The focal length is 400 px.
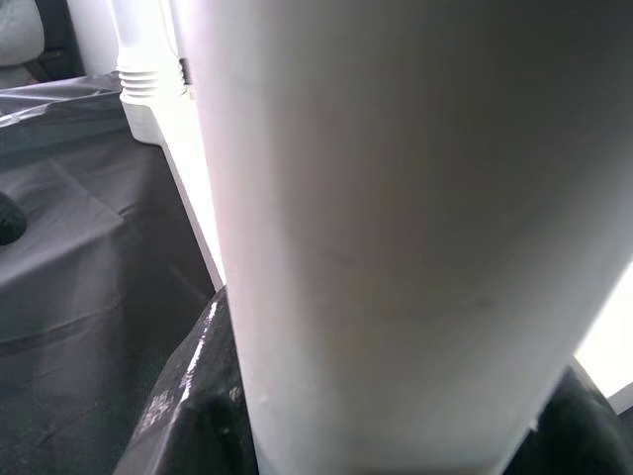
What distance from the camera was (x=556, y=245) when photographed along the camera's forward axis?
48mm

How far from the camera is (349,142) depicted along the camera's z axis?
4.4 cm

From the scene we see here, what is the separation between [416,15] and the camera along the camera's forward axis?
0.125ft

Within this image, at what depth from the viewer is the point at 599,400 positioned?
0.062m

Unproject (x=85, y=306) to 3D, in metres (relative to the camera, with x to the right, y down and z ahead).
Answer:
(-0.128, 0.041, 0.221)

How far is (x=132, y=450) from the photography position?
0.057 meters

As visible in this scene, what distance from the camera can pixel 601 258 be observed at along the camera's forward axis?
50 millimetres

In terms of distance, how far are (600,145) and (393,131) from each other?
0.022 m

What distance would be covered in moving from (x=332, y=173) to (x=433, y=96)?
0.53 inches

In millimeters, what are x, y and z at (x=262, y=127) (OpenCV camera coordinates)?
(-6, -12, 47)

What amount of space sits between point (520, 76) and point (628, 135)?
0.044ft

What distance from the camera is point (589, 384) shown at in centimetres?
6.4

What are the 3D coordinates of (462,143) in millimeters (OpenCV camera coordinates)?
(15, -9, 42)

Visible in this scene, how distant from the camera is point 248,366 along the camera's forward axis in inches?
2.37

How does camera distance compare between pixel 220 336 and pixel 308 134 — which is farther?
pixel 220 336

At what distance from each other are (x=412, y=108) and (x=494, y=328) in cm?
3.1

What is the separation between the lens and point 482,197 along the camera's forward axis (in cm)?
4.4

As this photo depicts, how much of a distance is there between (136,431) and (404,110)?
0.058 meters

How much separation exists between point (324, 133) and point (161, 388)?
0.153ft
